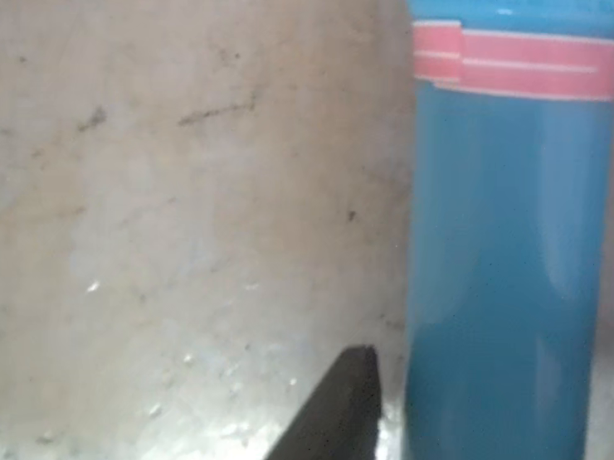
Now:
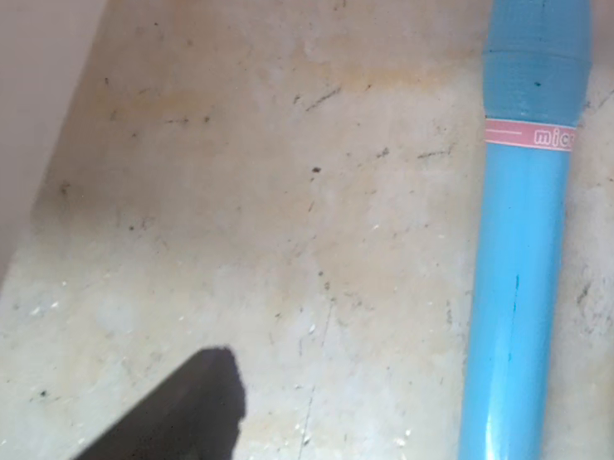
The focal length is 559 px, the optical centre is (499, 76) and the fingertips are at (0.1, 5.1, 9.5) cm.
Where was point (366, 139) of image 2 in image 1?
[47, 93]
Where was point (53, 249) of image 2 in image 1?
out of view
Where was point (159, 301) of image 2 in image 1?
out of view
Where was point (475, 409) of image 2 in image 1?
out of view
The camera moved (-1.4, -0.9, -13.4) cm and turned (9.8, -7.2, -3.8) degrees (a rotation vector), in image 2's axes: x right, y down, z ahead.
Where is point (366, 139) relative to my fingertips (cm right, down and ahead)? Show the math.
Match in image 1: (47, 93)
Lens distortion: small
With the camera's turn undone = (47, 93) rotated by (-9.8, 7.2, 3.8) degrees = (144, 159)
Parallax in x = 144 - 366 = -222 px
Pixels from centre = 144 - 499 = -355 px
Depth = (focal length * move right - pixels from centre * move ahead) / parallax = (559 * (-1.4) - (-355) * (-13.4)) / (-222) = (-782.6 - 4757) / (-222) = -5539.6 / (-222) = 25.0 cm
Right of the camera: about -5.9 cm
Down from the camera: about 2.6 cm
Offset = (right, down, depth) - fingertips = (-5.9, 2.6, 25.0) - (0.1, 5.1, 9.5) = (-6.0, -2.5, 15.5) cm
Between the fingers? no
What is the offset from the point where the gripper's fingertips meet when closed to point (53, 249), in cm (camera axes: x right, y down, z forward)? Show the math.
Match in image 1: out of view, so can't triangulate
Depth by eye: about 23.8 cm
Right of the camera: about -19.1 cm
Down from the camera: about 6.9 cm
Offset = (right, down, depth) - fingertips = (-19.1, 6.9, 23.8) - (0.1, 5.1, 9.5) = (-19.2, 1.8, 14.3) cm
Between the fingers? no
